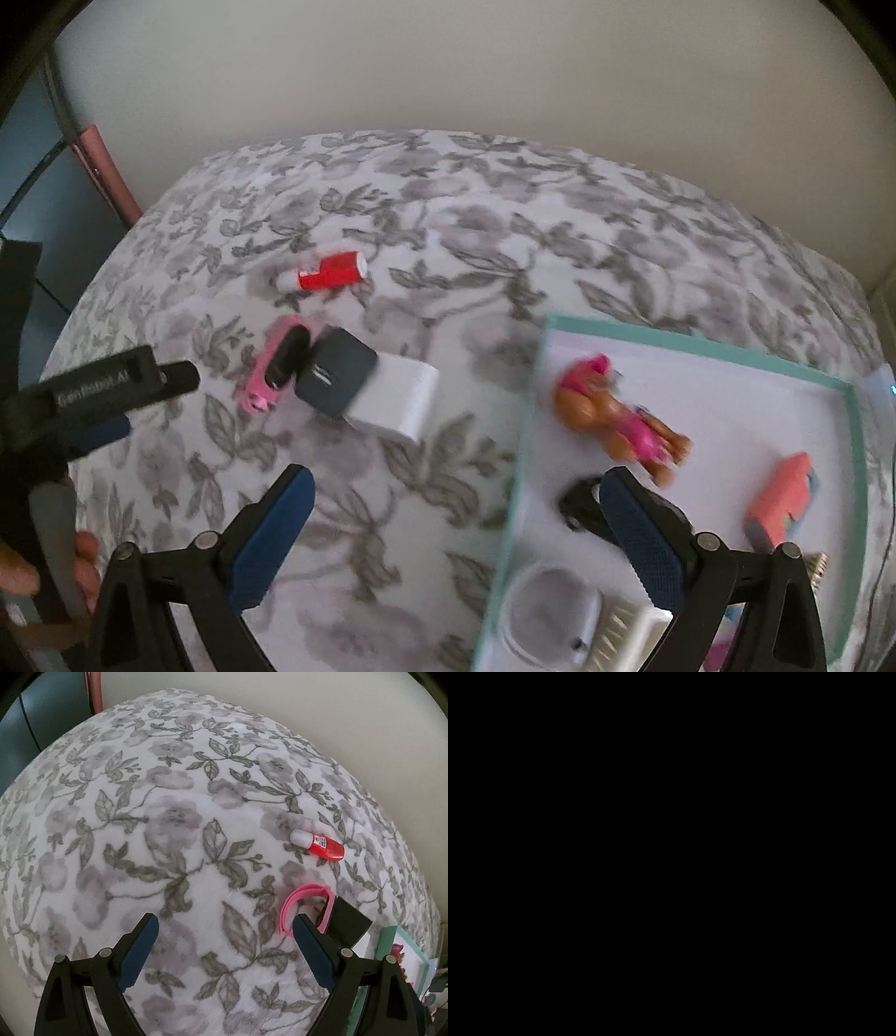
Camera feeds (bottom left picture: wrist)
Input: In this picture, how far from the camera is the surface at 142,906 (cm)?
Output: approximately 15 centimetres
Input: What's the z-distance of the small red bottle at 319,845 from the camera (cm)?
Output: approximately 19 centimetres
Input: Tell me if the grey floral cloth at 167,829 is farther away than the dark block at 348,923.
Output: yes
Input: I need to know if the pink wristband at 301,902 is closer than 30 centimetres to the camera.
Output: yes
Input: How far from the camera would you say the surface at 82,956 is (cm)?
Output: approximately 11 centimetres
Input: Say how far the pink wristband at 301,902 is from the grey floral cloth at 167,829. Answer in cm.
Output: approximately 16 centimetres
